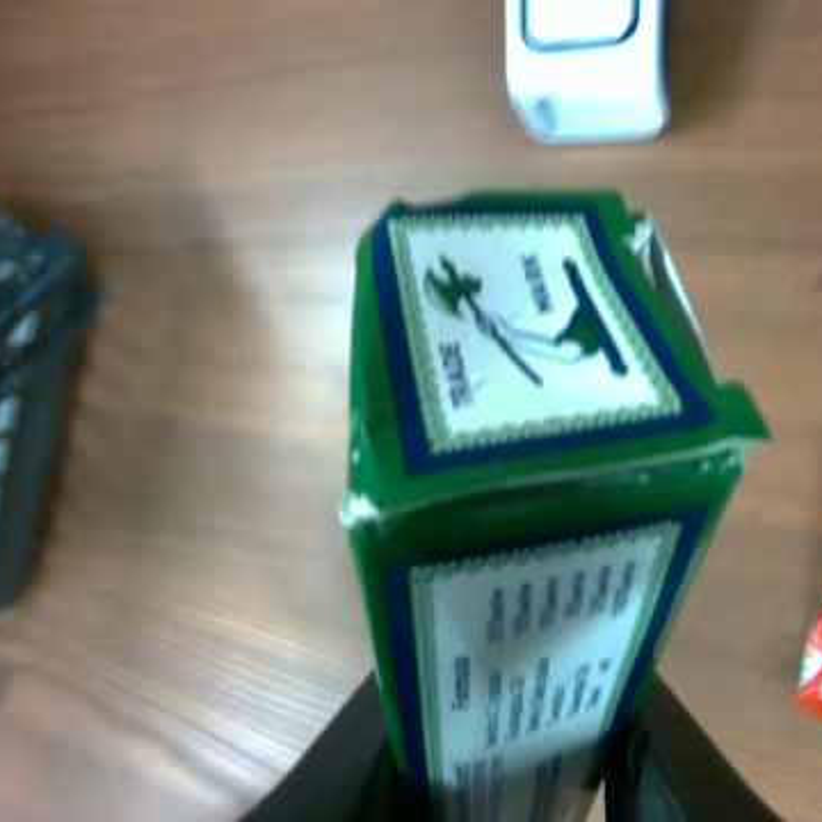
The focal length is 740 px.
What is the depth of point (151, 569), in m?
0.576
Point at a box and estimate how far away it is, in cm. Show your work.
Location: (553, 432)
Edge pixels: (343, 505), (724, 505)
Size in pixels = 724 - 343 = 381 px
Real size ≈ 2.7 cm
Distance from the camera = focal length * real size / size in pixels = 740 * 2.7 / 381 = 5.2 cm
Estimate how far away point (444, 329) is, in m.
0.055
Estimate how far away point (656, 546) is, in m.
0.055
